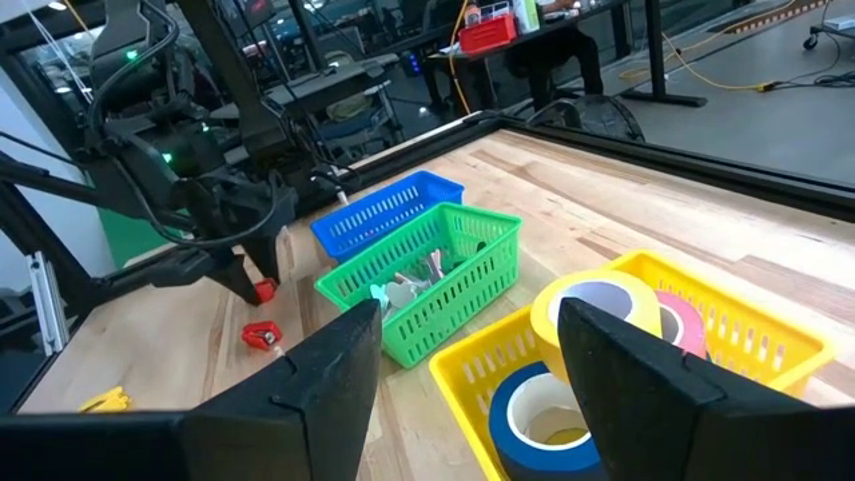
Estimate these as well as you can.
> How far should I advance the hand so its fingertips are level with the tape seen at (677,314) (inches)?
3.9
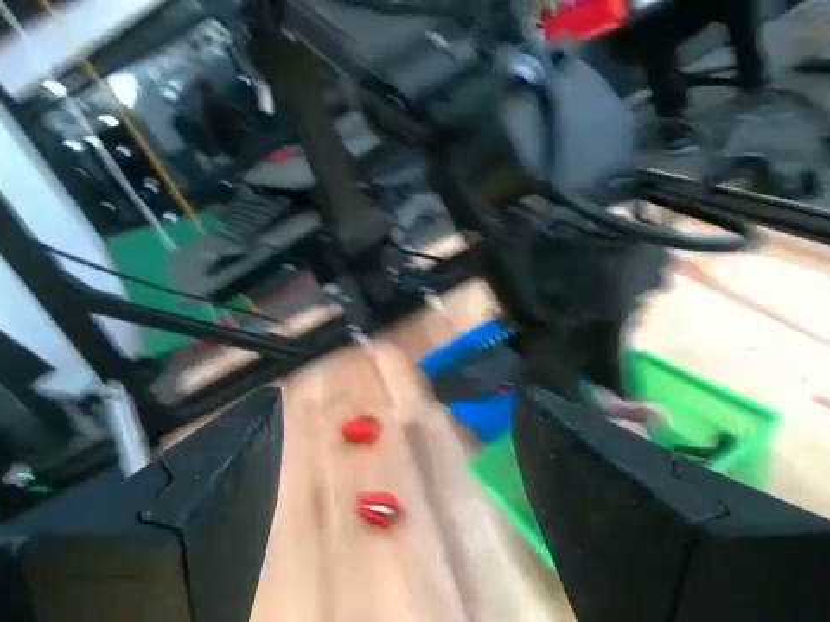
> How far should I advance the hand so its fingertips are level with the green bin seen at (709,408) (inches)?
8.2
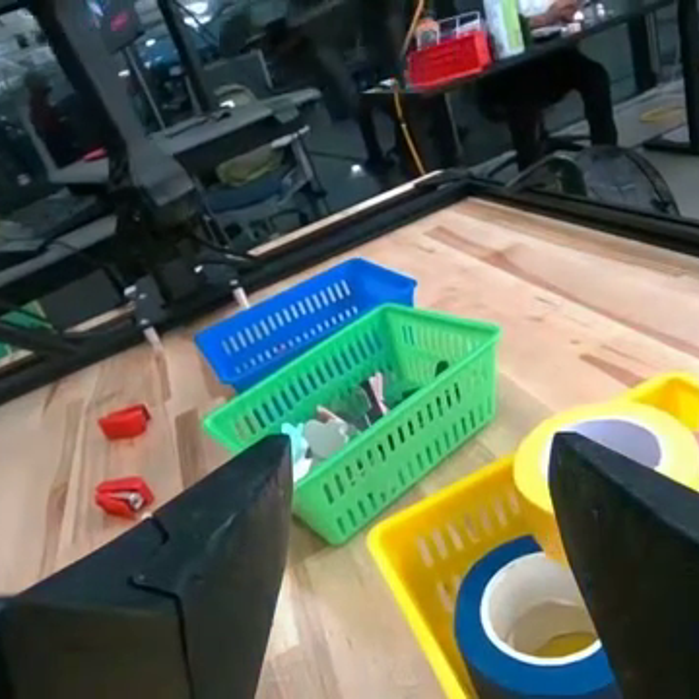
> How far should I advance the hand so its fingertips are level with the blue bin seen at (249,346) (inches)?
15.3
